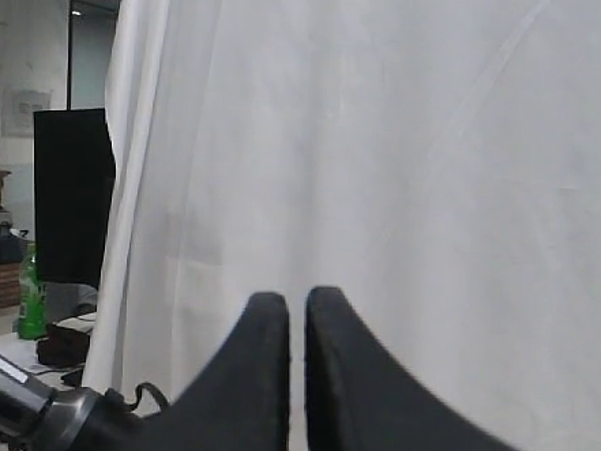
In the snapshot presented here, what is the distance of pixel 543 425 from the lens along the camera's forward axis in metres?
0.36

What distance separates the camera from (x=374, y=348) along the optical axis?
0.09 metres

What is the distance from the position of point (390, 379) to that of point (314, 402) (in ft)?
0.05

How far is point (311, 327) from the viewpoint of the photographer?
0.10 meters

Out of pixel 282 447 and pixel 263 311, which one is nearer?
pixel 282 447

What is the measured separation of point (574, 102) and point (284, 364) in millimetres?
294

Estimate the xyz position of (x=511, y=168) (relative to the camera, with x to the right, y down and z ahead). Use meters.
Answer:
(0.104, -0.028, 0.335)

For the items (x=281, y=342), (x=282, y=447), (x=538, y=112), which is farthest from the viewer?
(x=538, y=112)

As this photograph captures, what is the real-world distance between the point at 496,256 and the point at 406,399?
0.28 meters

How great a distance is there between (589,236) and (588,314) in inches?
1.57

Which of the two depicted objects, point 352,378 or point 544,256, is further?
point 544,256

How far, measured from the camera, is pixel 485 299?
34.2cm

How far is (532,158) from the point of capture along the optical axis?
0.34 metres

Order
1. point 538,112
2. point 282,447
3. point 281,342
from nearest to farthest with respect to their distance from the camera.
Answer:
point 282,447 < point 281,342 < point 538,112

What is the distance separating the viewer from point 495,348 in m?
0.34

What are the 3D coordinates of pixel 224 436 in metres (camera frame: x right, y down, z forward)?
(-0.008, 0.022, 0.071)

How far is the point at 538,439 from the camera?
356 millimetres

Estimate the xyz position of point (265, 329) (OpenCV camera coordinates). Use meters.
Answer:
(-0.005, 0.015, 0.099)

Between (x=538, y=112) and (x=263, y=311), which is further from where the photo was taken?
(x=538, y=112)

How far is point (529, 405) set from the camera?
35.2 centimetres

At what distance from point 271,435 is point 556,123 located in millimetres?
304

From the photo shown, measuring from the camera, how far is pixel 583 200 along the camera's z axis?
13.88 inches
